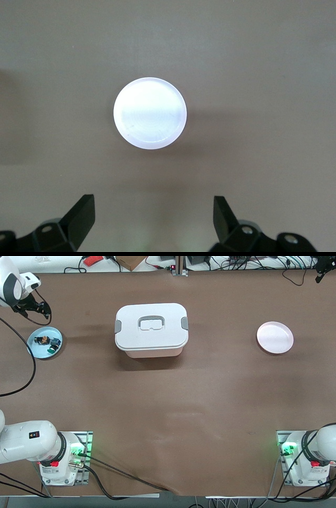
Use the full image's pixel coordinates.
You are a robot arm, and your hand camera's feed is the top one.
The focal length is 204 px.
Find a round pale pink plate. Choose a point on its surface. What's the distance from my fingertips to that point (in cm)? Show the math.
Where the fingertips would meet: at (156, 200), depth ≈ 16.4 cm
Round pale pink plate: at (150, 113), depth ≈ 52.4 cm
Ahead = object depth - fingertip depth = 52.4 - 16.4 = 36.0 cm
Right of the fingertips ≈ -3.7 cm
Down from the fingertips ≈ -9.5 cm
Total distance = sqrt(ahead^2 + right^2 + down^2) = sqrt(36.0^2 + (-3.7)^2 + (-9.5)^2) = 37.4 cm
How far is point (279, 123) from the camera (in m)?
0.537
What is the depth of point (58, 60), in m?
0.496
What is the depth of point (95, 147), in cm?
55.1
